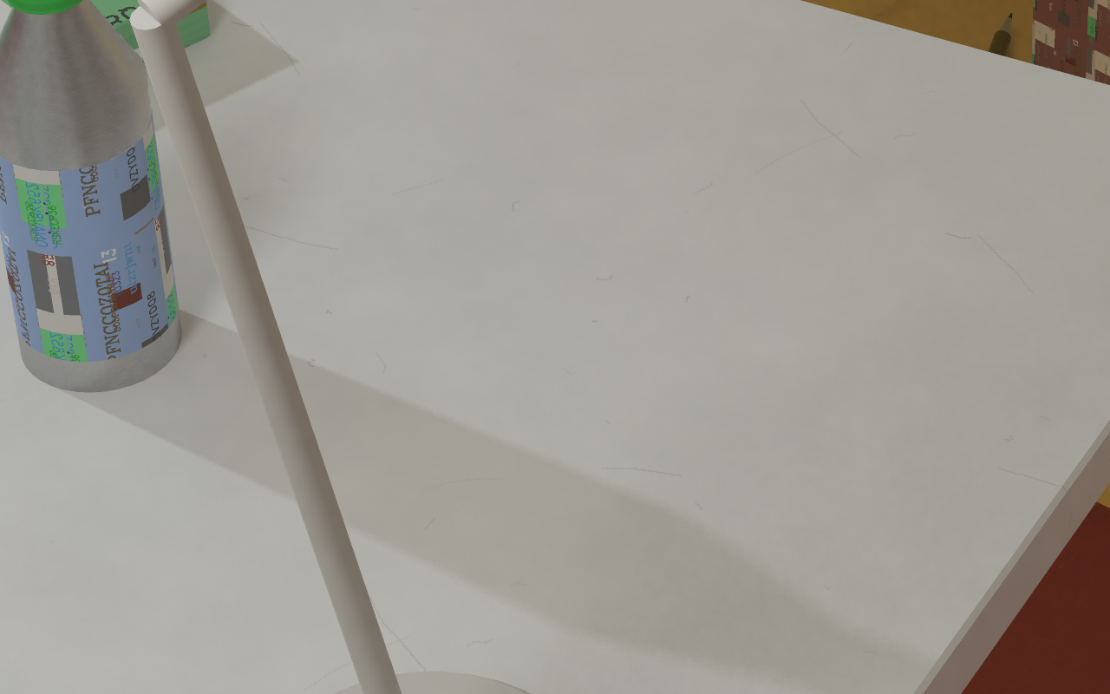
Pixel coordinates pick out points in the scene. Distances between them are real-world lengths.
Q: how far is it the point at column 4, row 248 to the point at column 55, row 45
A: About 0.3 feet.
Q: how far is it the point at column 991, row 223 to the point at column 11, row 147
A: About 1.3 feet.
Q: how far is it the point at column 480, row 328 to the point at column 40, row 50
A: About 0.7 feet.
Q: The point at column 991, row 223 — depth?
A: About 5.3 feet.
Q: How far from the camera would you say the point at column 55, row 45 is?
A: About 4.9 feet.
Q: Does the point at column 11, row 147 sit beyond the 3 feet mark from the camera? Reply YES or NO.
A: YES.
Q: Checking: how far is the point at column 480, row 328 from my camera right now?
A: About 5.2 feet.
